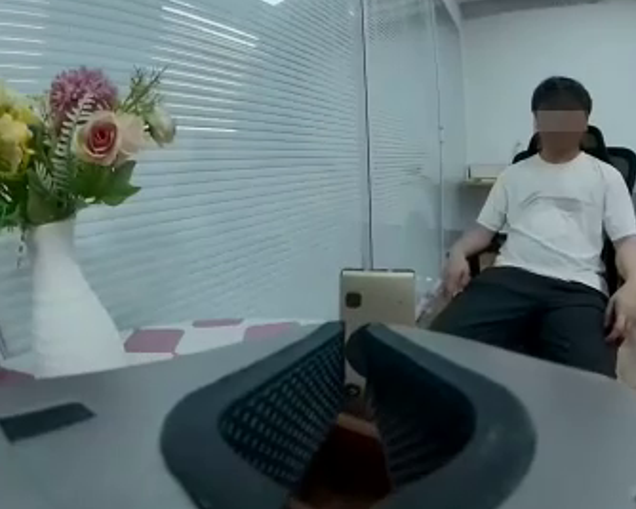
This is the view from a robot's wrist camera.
Question: Report the depth value at the spot at pixel (x=159, y=67).
[A] 1145 mm
[B] 691 mm
[C] 417 mm
Answer: C

Question: Report the depth value at the spot at pixel (x=463, y=304).
[A] 1480 mm
[B] 796 mm
[C] 428 mm
Answer: B

Question: Report the depth value at the spot at pixel (x=191, y=206).
[A] 548 mm
[B] 300 mm
Answer: A

